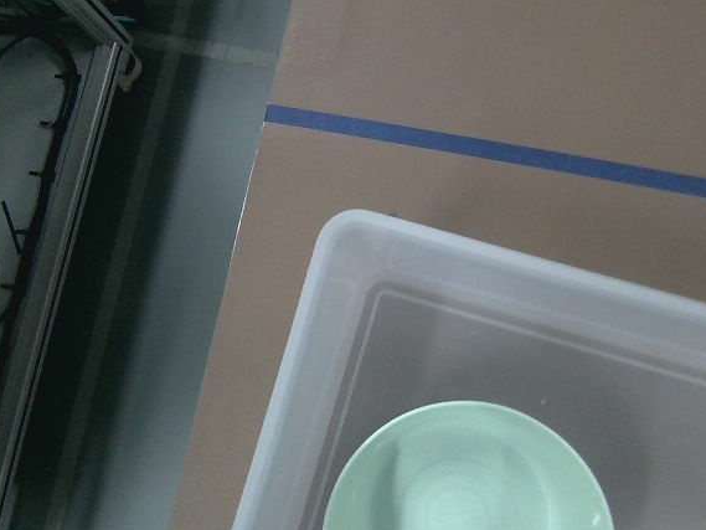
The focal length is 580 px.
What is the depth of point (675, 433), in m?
0.272
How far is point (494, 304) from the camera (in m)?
0.285
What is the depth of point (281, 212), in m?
0.305
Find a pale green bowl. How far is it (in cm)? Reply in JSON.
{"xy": [463, 487], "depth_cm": 28.2}
